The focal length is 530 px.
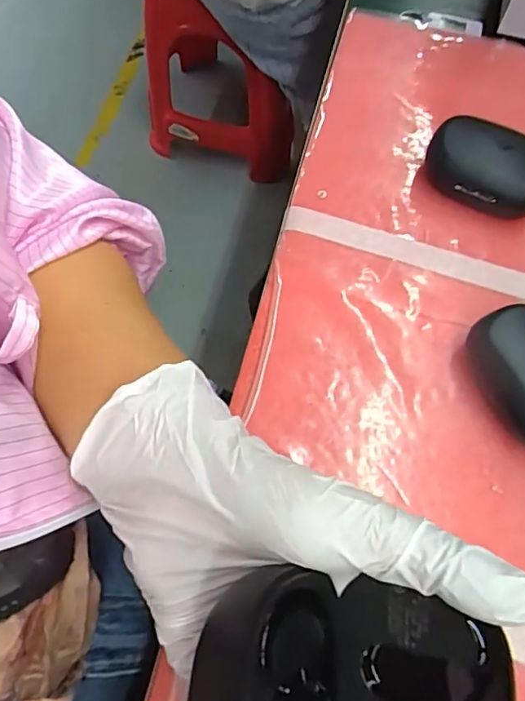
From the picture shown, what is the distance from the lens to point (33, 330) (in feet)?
0.65

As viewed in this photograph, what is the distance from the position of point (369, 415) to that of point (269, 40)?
0.85 m

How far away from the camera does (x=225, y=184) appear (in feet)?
4.29

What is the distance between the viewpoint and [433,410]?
0.31 m

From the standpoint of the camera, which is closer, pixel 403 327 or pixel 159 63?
pixel 403 327

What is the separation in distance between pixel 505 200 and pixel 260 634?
0.30m

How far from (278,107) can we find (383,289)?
92.6 cm

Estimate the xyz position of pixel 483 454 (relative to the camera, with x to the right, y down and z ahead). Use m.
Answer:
(0.127, 0.059, 0.303)

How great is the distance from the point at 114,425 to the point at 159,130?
1.25m

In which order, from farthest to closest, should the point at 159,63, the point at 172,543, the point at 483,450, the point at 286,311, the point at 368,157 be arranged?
the point at 159,63 > the point at 368,157 > the point at 286,311 > the point at 483,450 > the point at 172,543

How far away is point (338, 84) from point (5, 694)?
1.324 feet

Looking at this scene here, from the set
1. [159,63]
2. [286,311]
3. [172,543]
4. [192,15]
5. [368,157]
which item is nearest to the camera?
[172,543]

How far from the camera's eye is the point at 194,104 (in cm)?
152.5

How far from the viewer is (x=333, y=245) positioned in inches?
13.98

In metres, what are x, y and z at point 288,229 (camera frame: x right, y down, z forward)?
(0.018, -0.083, 0.360)

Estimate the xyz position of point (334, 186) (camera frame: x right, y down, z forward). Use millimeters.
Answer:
(52, -117, 372)

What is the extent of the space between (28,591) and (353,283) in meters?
0.25

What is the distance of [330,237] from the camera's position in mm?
357

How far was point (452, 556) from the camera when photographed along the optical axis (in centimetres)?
15.9

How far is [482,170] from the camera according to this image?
33.9cm

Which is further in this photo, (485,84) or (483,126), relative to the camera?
(485,84)

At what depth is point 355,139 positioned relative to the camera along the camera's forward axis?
1.257 feet

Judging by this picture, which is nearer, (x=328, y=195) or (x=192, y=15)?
(x=328, y=195)
